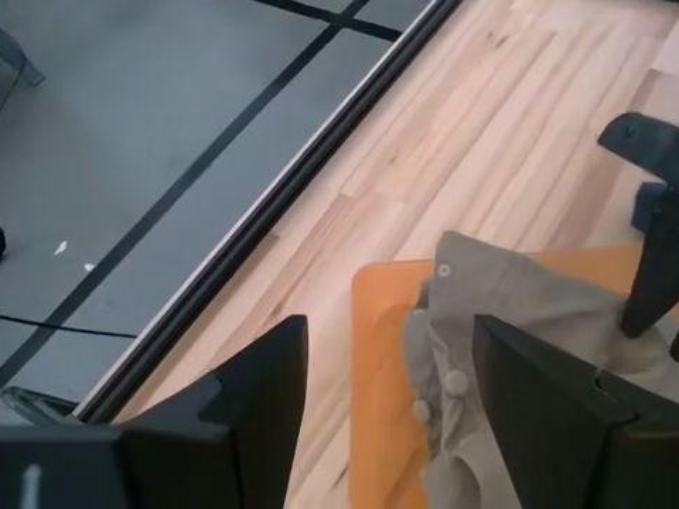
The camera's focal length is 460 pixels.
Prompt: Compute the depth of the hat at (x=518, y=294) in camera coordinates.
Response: 0.9 feet

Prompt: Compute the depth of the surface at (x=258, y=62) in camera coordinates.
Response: 7.2 feet

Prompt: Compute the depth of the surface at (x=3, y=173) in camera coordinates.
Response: 7.1 feet

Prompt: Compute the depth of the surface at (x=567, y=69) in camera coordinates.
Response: 1.7 feet

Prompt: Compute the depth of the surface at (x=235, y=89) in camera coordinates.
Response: 7.0 feet

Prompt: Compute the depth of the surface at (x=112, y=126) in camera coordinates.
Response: 7.1 feet

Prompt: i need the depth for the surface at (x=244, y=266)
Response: 1.6 feet

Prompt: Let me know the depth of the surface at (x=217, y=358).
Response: 1.4 feet

